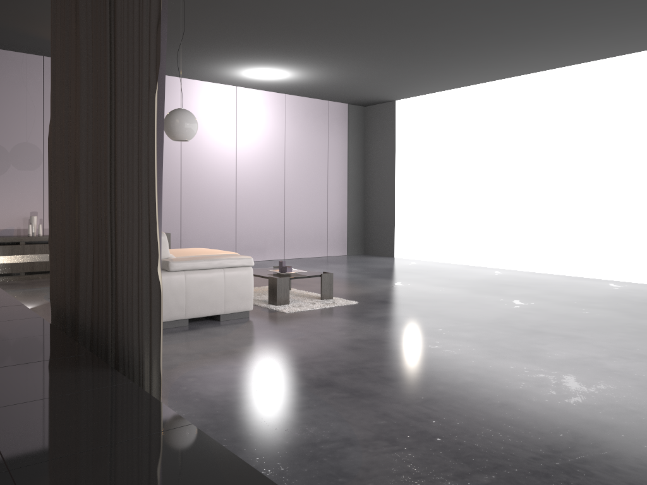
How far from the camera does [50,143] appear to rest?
3747 millimetres

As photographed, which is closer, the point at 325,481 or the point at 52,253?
the point at 325,481

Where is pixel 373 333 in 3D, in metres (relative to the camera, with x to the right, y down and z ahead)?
(0.39, 0.91, 4.30)

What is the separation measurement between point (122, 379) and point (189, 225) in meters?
7.01

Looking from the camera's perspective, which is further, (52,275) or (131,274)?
(52,275)

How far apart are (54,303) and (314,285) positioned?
11.9 feet

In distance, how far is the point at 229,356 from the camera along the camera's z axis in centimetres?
361

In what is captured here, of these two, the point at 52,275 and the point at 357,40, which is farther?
the point at 357,40

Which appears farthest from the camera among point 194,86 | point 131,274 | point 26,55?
point 194,86

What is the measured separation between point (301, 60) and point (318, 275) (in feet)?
11.4

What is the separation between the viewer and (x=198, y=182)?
9096 mm

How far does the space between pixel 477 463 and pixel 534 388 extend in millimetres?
1035

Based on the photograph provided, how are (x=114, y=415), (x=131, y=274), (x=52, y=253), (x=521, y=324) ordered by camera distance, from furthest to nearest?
(x=521, y=324) → (x=52, y=253) → (x=131, y=274) → (x=114, y=415)

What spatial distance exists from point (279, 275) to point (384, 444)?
348 cm

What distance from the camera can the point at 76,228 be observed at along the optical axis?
10.8 feet

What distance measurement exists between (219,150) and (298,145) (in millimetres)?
1630

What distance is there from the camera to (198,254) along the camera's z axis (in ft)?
21.4

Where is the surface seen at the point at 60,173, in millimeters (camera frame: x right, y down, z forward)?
(-1693, -267, 3601)

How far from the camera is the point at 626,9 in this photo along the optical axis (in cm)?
570

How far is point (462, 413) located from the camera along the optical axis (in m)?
2.64

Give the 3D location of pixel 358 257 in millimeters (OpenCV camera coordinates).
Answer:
(671, 813, 10706)

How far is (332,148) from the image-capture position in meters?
10.8

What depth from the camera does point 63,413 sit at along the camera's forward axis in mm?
1797
